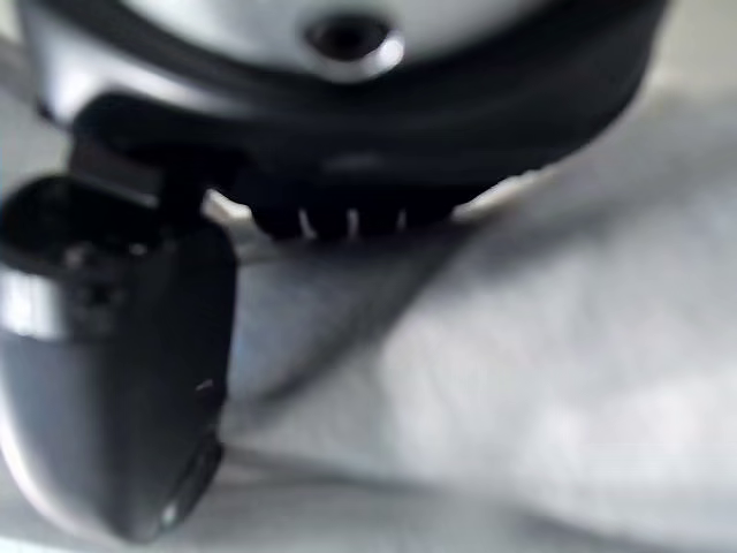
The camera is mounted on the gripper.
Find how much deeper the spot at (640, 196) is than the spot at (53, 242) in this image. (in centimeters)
roughly 4.4 cm
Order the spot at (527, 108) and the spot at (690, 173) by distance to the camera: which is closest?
the spot at (527, 108)
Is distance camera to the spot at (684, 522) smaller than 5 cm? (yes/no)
no
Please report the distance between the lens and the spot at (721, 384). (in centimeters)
roughly 8.5 cm
